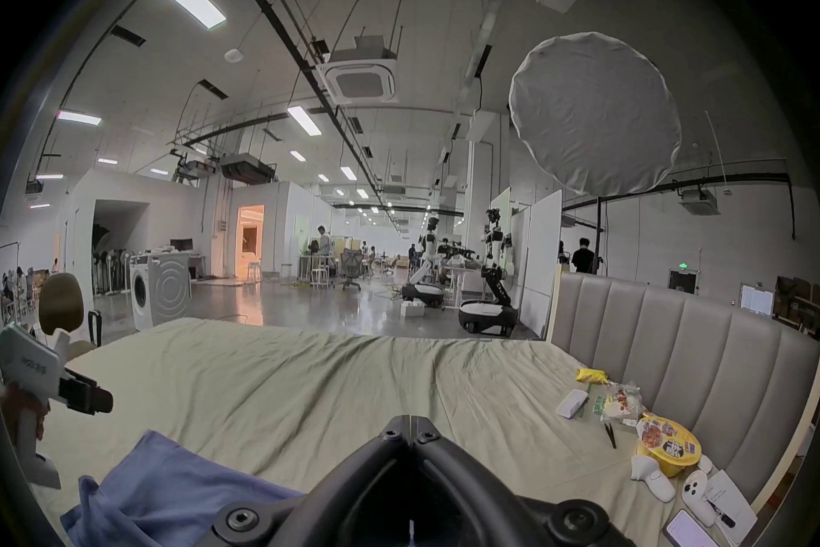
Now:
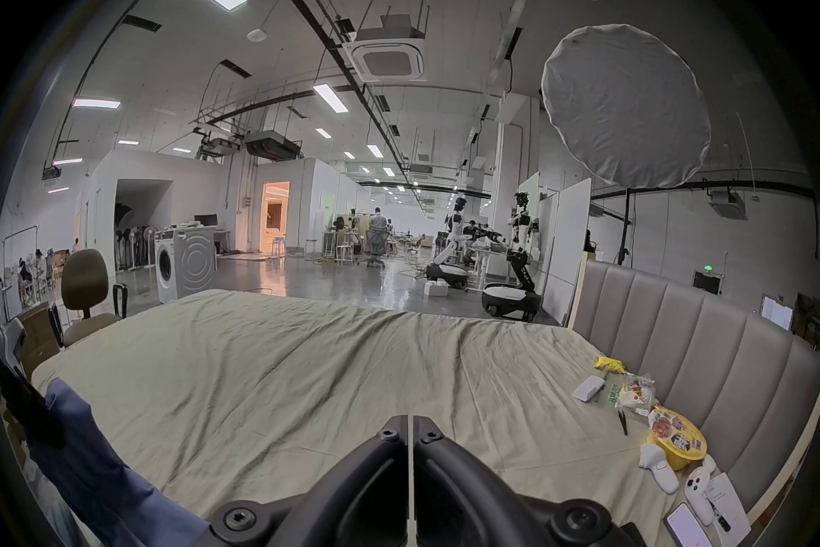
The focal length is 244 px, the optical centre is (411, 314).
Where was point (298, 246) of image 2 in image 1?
[273, 271]
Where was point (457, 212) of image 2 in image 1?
[430, 231]
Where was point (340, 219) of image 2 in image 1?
[314, 242]
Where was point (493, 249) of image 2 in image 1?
[468, 266]
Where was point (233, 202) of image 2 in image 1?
[209, 226]
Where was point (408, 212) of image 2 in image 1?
[383, 234]
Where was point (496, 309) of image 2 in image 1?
[474, 326]
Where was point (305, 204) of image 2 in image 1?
[279, 228]
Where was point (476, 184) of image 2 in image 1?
[449, 202]
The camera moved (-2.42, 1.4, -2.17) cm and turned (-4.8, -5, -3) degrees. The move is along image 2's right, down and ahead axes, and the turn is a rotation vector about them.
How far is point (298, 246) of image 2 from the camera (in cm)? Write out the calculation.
Same point in image 1: (273, 271)
Lens distortion: too large to triangulate
Depth ≈ 653.2 cm
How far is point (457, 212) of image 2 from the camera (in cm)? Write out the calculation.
Same point in image 1: (430, 231)
Lens distortion: small
Without the rotation = (430, 231) rotated by (4.8, 5, 3) degrees = (458, 208)
Shift in y = 208 - 212 = -4 px, too small to triangulate
Depth ≈ 380.8 cm
